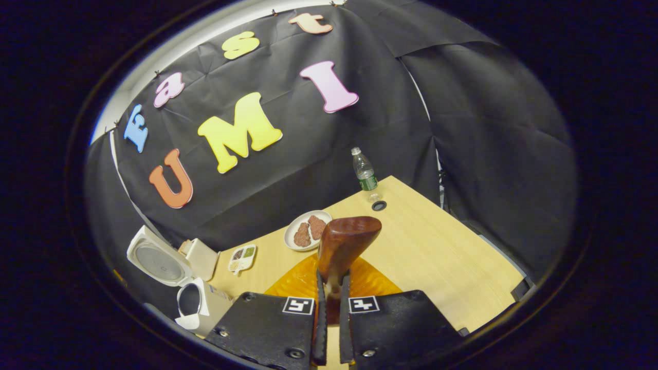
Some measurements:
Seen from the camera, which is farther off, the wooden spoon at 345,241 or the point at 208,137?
The point at 208,137
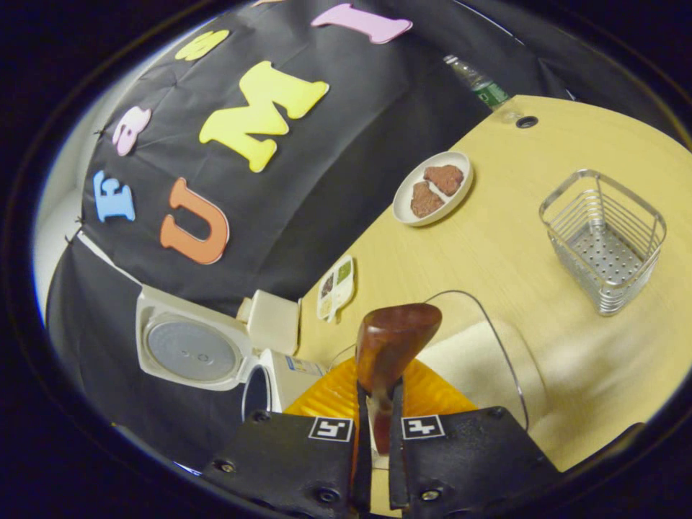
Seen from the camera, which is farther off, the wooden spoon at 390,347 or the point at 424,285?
The point at 424,285
